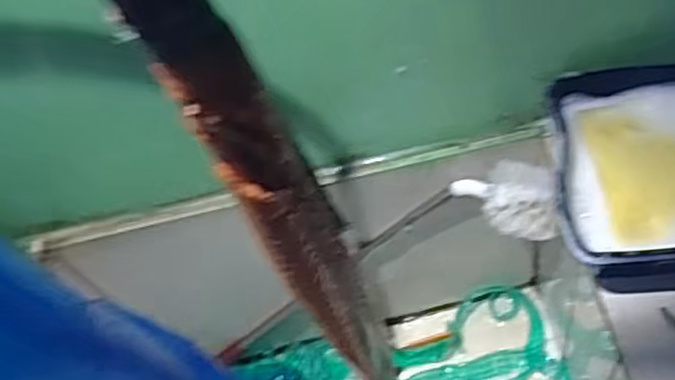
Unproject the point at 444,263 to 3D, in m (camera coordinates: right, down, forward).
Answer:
(0.149, 0.101, 0.994)

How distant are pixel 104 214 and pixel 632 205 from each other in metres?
0.505

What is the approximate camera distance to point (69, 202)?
787mm

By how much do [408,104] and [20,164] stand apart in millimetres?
350

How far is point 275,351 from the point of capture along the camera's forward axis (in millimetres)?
1033

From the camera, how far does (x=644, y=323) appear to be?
58.2cm

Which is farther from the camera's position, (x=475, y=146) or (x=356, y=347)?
(x=475, y=146)

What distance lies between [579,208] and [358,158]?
22.9 cm

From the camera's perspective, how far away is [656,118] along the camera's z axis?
64.1 cm

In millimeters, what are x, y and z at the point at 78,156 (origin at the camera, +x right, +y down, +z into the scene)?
(-233, -29, 779)

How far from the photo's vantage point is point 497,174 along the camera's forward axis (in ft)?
2.351

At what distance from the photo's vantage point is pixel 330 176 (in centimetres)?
72.4

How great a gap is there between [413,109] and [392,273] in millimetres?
356

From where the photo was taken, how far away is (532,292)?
1005 mm

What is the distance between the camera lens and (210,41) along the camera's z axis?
279 mm

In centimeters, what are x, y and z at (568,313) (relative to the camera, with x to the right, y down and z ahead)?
(32.3, 17.4, 96.7)

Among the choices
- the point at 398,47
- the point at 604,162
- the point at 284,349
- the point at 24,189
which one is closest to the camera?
the point at 604,162

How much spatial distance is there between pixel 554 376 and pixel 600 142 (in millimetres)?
445

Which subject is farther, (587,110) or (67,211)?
(67,211)

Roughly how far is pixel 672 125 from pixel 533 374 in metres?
0.450

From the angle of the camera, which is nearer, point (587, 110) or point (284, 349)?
point (587, 110)

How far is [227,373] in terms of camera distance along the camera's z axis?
31.2cm

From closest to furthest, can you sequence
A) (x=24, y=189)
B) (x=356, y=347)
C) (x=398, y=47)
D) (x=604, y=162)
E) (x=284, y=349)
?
(x=356, y=347) → (x=604, y=162) → (x=398, y=47) → (x=24, y=189) → (x=284, y=349)
